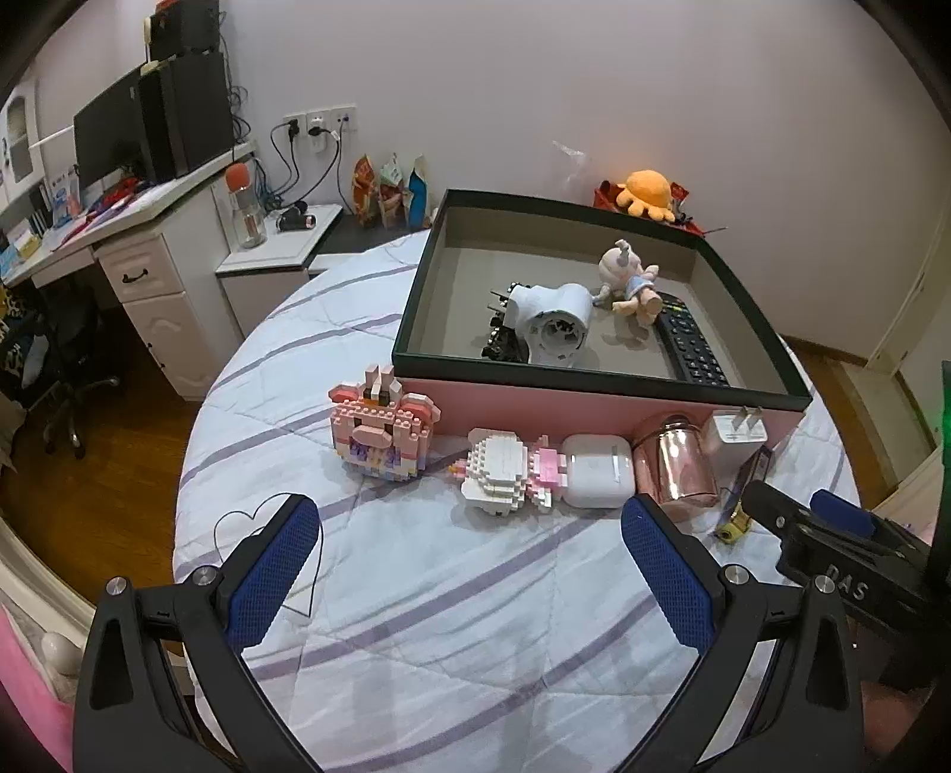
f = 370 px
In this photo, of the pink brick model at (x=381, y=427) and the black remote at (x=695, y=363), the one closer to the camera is the pink brick model.
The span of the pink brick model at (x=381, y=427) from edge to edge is 6 centimeters.
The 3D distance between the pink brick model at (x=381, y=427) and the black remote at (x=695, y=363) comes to 22 centimeters.
